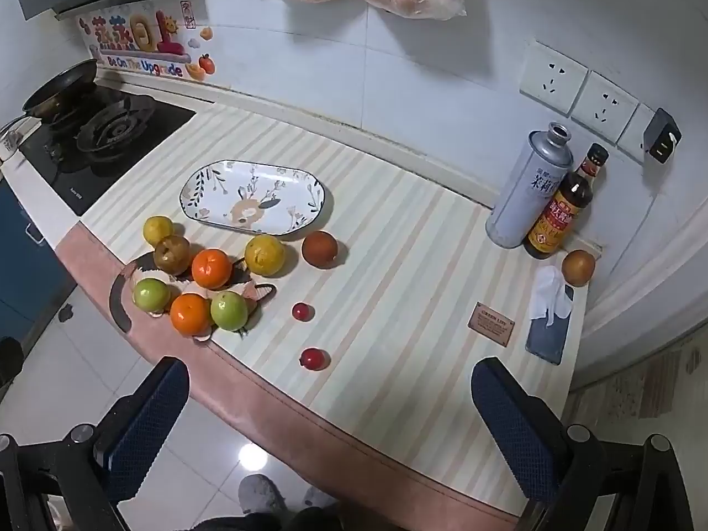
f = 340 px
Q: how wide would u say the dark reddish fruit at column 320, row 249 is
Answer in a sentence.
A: The span of the dark reddish fruit at column 320, row 249 from edge to edge is 5.7 cm.
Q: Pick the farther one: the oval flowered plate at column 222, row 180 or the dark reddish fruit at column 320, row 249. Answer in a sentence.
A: Of the oval flowered plate at column 222, row 180 and the dark reddish fruit at column 320, row 249, the more remote from the camera is the oval flowered plate.
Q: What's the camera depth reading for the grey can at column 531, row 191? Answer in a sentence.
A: Measured from the camera, the grey can at column 531, row 191 is 44.6 cm away.
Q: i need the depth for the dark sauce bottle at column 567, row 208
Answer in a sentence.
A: From the lens, the dark sauce bottle at column 567, row 208 is about 43.7 cm away.
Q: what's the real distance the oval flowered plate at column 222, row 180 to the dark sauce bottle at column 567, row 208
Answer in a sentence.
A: The vector from the oval flowered plate at column 222, row 180 to the dark sauce bottle at column 567, row 208 has a length of 62.4 cm.
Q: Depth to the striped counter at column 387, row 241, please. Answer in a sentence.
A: The distance between the camera and the striped counter at column 387, row 241 comes out to 57.2 cm.
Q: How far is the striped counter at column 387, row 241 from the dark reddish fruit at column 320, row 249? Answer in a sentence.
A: The distance from the striped counter at column 387, row 241 to the dark reddish fruit at column 320, row 249 is 12.9 cm.
